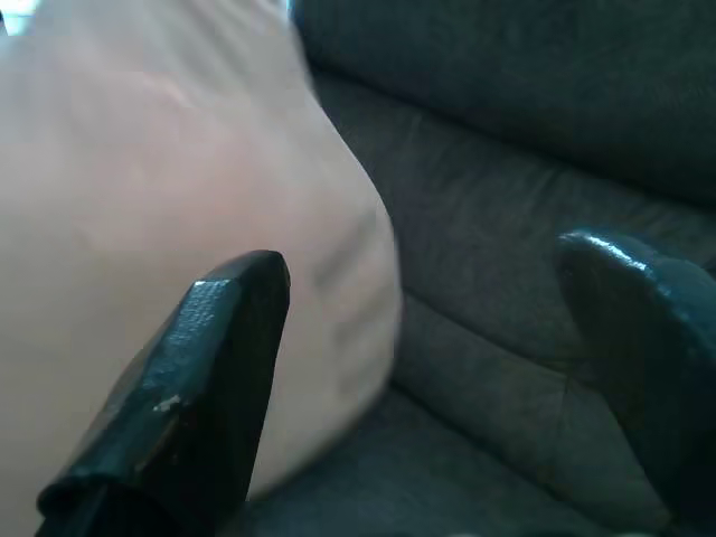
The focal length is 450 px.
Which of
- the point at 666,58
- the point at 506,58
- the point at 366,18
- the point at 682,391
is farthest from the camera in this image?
the point at 366,18

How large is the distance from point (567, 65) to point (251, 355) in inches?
16.20

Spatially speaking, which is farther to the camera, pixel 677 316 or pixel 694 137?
pixel 694 137

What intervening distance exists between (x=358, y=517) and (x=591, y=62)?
17.34 inches

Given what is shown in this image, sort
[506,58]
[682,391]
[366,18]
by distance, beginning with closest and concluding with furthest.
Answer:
[682,391], [506,58], [366,18]

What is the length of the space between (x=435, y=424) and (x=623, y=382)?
1.500 feet

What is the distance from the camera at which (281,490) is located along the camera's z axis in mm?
413

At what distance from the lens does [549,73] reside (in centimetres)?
39.6

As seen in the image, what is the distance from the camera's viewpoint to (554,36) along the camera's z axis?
0.386 m

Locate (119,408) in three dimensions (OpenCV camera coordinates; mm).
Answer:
(-30, 18, 56)

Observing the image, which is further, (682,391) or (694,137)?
(694,137)

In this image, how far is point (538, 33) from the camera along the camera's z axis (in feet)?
1.285

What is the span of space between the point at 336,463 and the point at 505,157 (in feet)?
1.143

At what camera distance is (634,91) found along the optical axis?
0.365m

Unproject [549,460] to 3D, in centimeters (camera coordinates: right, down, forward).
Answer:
(19.1, 20.1, 45.2)

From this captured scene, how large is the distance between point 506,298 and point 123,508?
43.6 centimetres

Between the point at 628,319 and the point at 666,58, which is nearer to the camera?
the point at 628,319

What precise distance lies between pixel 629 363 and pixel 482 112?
0.420 m

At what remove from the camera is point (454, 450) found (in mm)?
481

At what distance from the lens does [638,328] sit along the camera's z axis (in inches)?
2.85

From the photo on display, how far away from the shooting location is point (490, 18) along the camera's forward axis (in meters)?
0.411

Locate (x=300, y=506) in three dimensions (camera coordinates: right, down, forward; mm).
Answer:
(-53, 220, 403)

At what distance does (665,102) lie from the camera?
1.169 feet
